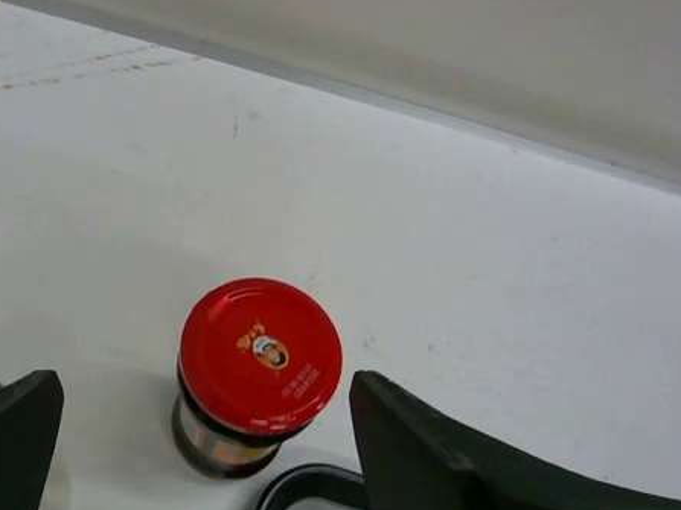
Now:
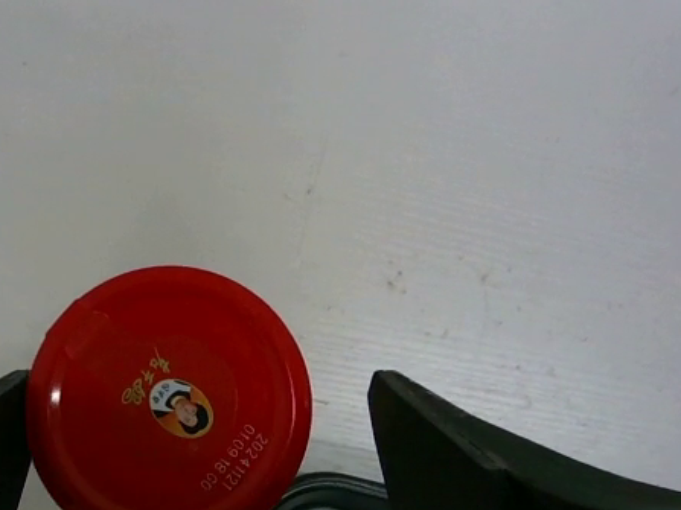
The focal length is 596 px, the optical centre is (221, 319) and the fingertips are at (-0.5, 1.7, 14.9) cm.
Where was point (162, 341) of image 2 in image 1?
[261, 316]
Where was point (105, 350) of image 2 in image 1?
[223, 317]
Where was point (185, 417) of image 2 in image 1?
[273, 357]
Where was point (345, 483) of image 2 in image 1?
[333, 471]
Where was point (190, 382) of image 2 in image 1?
[276, 338]
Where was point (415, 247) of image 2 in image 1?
[383, 322]
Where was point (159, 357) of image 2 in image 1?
[259, 324]
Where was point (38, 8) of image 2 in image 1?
[127, 136]
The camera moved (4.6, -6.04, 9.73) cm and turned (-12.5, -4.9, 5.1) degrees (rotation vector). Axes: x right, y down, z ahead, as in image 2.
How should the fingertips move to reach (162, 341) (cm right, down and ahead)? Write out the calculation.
Same point in image 1: (261, 316)
Lens distortion: small
Corrected for the turn = (261, 316) rotated by (12.5, 4.9, -5.1) degrees = (308, 177)
Disparity in y = 177 - 341 = -164 px
Pixels from centre = 177 - 319 = -142 px
Depth = (focal length · move down - pixels from centre · move ahead) / disparity = (596 · (-6.04) - (-142) · 9.73) / (-164) = (-3599.84 - (-1381.66)) / (-164) = -2218.18 / (-164) = 13.5 cm
Right of the camera = (x - centre x) · depth / focal length = (162 - 221) · 13.5 / 596 = -1.3 cm
Down from the camera = (y - centre y) · depth / focal length = (341 - 319) · 13.5 / 596 = 0.5 cm
From the fingertips = (right, down, depth) - fingertips = (-1.3, 0.5, 13.5) - (-0.5, 1.7, 14.9) = (-0.8, -1.2, -1.4) cm
Between the fingers? no
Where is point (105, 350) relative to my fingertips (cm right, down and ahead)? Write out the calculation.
Same point in image 1: (223, 317)
Lens distortion: small
Corrected for the turn = (223, 317) rotated by (12.5, 4.9, -5.1) degrees = (269, 182)
Disparity in y = 182 - 350 = -168 px
Pixels from centre = 182 - 319 = -137 px
Depth = (focal length · move down - pixels from centre · move ahead) / disparity = (596 · (-6.04) - (-137) · 9.73) / (-168) = (-3599.84 - (-1333.01)) / (-168) = -2266.83 / (-168) = 13.5 cm
Right of the camera = (x - centre x) · depth / focal length = (105 - 221) · 13.5 / 596 = -2.6 cm
Down from the camera = (y - centre y) · depth / focal length = (350 - 319) · 13.5 / 596 = 0.7 cm
From the fingertips = (right, down, depth) - fingertips = (-2.6, 0.7, 13.5) - (-0.5, 1.7, 14.9) = (-2.1, -1.0, -1.4) cm
Between the fingers? maybe
